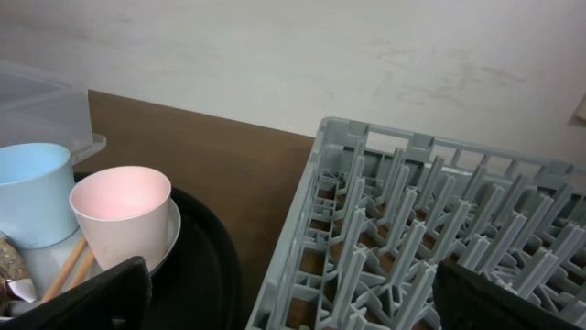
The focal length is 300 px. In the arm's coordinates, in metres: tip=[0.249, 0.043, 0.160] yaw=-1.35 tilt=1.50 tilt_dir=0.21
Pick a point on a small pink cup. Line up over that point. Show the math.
Small pink cup: at (119, 198)
Where the gripper would land: below the picture
Offset right in the picture ≈ -0.151 m
Offset up in the picture ≈ 0.162 m
Picture right, in the arm's axes = (cos(yaw), sin(yaw)) = (cos(-1.35), sin(-1.35)) = (0.219, -0.976)
Picture up, in the arm's axes = (-sin(yaw), cos(yaw)) = (0.976, 0.219)
Move = offset right × picture right + offset up × picture up = -0.151 × (0.219, -0.976) + 0.162 × (0.976, 0.219) = (0.125, 0.183) m
New position = tip + move = (0.249, 0.043) + (0.125, 0.183) = (0.374, 0.226) m
Distance to move = √(0.125² + 0.183²) = 0.222 m
Lined up to begin with (within 0.02 m)? 0.222 ≥ 0.02, so no
